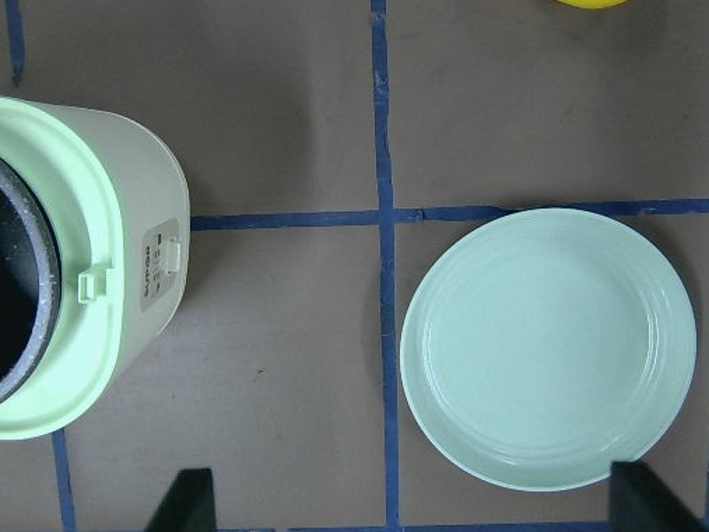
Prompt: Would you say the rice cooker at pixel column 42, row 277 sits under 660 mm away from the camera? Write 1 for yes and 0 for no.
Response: 1

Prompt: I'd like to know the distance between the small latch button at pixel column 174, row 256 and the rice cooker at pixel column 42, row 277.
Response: I get 116 mm.

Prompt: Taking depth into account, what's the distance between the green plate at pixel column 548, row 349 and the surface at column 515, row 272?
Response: Roughly 62 mm in a straight line.

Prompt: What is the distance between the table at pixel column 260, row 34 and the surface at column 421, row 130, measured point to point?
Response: It's about 125 mm.

